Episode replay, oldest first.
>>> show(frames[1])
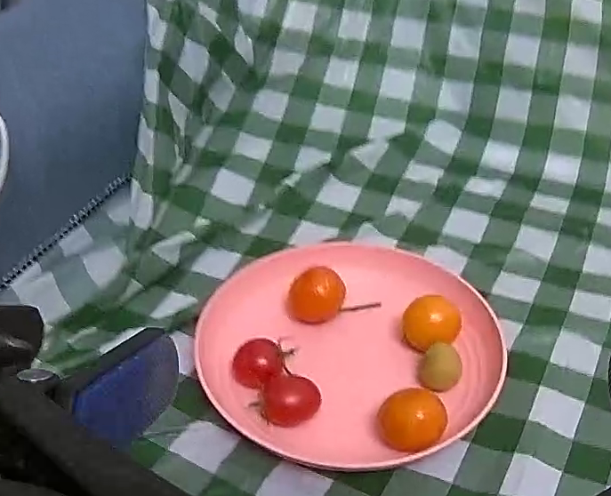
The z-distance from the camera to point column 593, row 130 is 601 millimeters.
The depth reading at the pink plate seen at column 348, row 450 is 383 millimeters.
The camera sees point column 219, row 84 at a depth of 651 millimeters.
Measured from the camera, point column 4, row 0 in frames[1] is 921 millimeters away.
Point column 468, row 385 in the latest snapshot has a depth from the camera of 410 millimeters.
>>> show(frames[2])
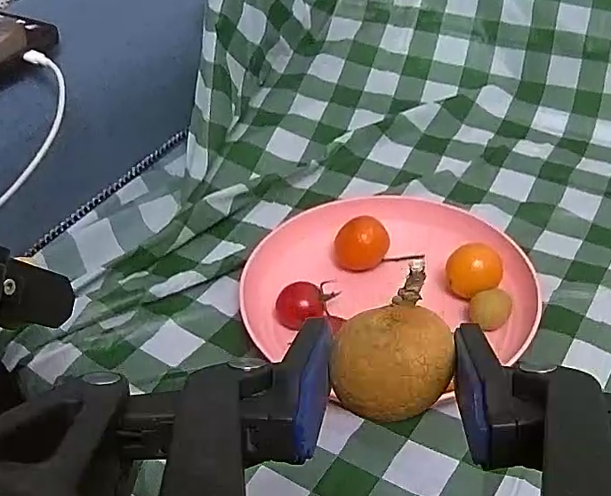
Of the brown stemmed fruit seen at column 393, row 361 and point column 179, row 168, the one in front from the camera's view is the brown stemmed fruit seen at column 393, row 361.
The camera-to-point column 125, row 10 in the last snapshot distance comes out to 540 millimeters.
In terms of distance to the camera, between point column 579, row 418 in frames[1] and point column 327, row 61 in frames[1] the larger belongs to point column 327, row 61 in frames[1].
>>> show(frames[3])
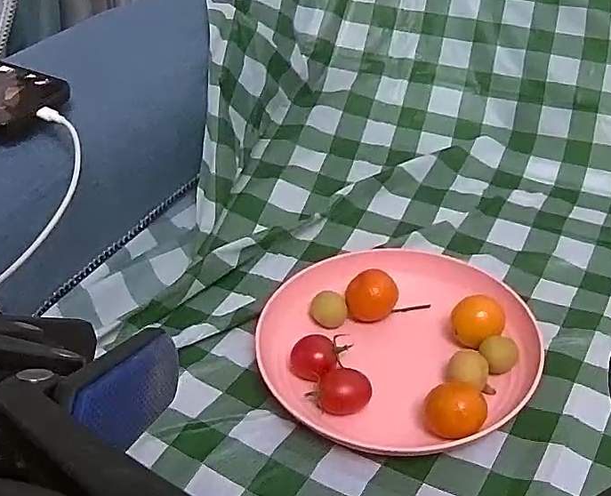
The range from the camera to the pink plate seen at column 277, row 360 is 467 millimeters.
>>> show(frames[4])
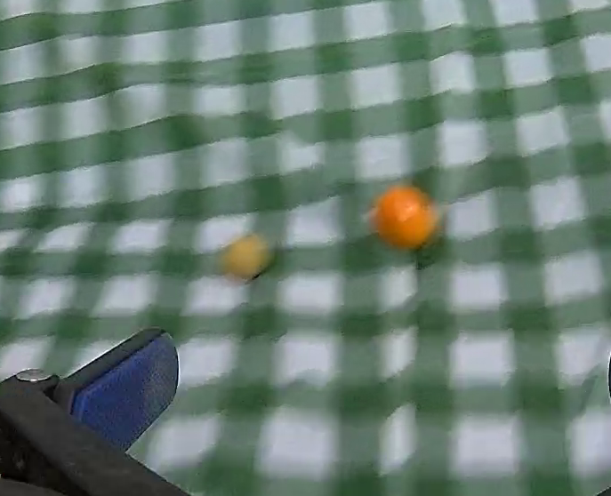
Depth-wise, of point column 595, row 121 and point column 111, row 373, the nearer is point column 111, row 373.
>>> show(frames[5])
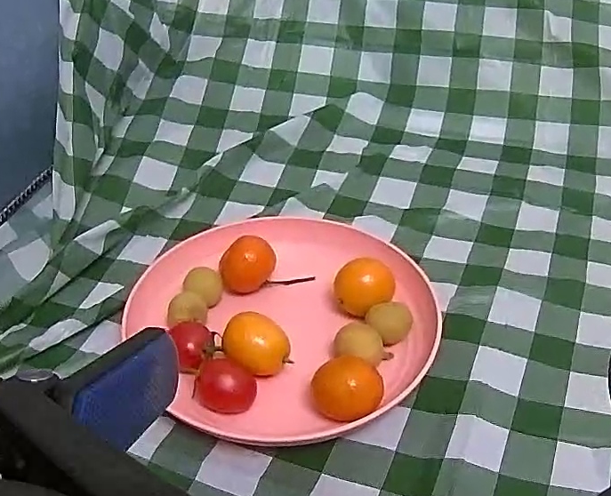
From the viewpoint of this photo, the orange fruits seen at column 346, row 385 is 361 millimeters away.
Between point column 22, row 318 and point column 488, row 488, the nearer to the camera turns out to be point column 488, row 488.
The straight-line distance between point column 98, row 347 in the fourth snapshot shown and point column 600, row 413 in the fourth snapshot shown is 287 millimeters.
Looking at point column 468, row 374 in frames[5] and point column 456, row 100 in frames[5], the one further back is point column 456, row 100 in frames[5].
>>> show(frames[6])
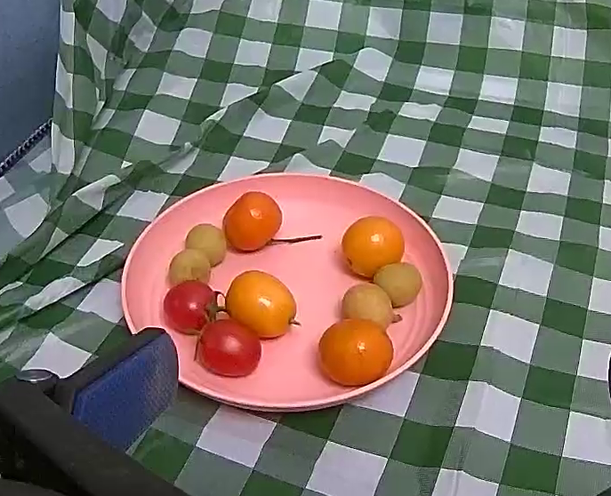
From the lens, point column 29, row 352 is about 384 millimeters away.
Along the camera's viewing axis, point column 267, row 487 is 323 millimeters out.
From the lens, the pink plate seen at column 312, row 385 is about 365 millimeters away.
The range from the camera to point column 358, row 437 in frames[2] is 379 millimeters.
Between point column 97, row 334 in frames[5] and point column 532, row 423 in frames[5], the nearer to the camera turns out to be point column 532, row 423 in frames[5].
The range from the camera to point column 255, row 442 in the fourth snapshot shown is 318 millimeters.
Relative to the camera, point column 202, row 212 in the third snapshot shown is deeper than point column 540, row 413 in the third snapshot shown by 127 millimeters.
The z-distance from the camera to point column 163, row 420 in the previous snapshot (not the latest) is 380 millimeters.
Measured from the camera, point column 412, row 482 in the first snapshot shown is 368 millimeters away.
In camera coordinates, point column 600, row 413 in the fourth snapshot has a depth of 304 millimeters.
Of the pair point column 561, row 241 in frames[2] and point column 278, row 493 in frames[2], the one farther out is point column 561, row 241 in frames[2].
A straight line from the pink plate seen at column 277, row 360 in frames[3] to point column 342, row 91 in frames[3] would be 366 millimeters long.
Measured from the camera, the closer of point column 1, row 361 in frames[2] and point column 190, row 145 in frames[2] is point column 1, row 361 in frames[2].
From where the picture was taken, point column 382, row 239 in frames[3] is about 593 millimeters away.
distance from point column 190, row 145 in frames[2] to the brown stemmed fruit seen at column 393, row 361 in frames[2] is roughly 417 millimeters
